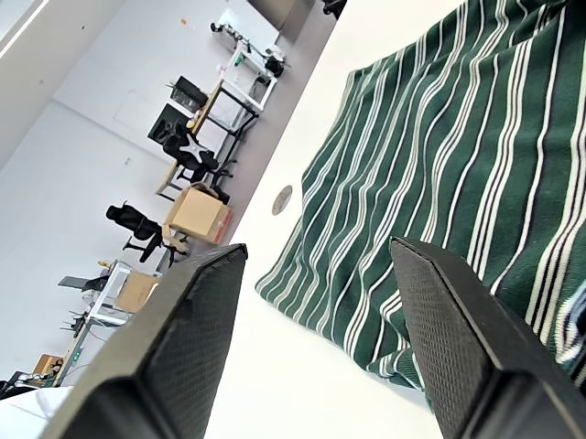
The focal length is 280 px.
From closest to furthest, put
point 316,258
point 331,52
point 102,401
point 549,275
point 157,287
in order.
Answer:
point 102,401 < point 157,287 < point 549,275 < point 316,258 < point 331,52

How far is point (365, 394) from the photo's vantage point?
0.177 m

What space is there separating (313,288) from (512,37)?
0.263 metres

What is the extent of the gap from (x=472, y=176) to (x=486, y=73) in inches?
3.88

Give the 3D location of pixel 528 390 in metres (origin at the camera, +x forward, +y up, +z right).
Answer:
(0.047, -0.027, 0.038)

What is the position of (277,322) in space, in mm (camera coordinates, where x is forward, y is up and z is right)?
(296, -94, -30)

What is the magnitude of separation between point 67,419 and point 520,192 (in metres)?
0.197

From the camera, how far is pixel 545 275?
121 millimetres

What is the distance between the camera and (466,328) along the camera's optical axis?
5.7cm

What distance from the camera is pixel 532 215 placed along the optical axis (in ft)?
0.471

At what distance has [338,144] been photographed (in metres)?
0.370

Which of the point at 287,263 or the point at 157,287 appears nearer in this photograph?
the point at 157,287

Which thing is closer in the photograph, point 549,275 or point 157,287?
point 157,287

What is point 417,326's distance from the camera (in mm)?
81

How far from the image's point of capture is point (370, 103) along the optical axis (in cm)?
35.7

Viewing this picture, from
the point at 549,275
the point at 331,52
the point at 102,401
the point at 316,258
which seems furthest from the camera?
the point at 331,52

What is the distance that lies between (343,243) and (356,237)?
0.63 inches

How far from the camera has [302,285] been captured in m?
0.288

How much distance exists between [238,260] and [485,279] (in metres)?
0.130

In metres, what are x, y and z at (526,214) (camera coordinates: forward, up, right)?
(0.146, 0.011, 0.116)

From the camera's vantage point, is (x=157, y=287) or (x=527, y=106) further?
(x=527, y=106)

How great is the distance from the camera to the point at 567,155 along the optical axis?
144 mm

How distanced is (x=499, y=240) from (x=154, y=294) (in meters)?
0.165
